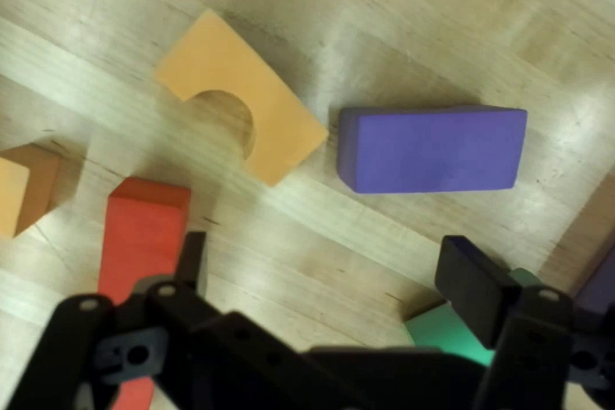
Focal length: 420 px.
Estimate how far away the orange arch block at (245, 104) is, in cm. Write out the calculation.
Actual size ≈ 7.4 cm
Edge pixels: (180, 39), (302, 160)
Size in pixels = sqrt((302 - 180)^2 + (160 - 39)^2) = 172 px
Depth = focal length * actual size / size in pixels = 420 * 7.4 / 172 = 18.1 cm
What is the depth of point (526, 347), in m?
0.09
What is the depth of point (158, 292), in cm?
11.2
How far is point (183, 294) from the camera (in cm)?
11.3
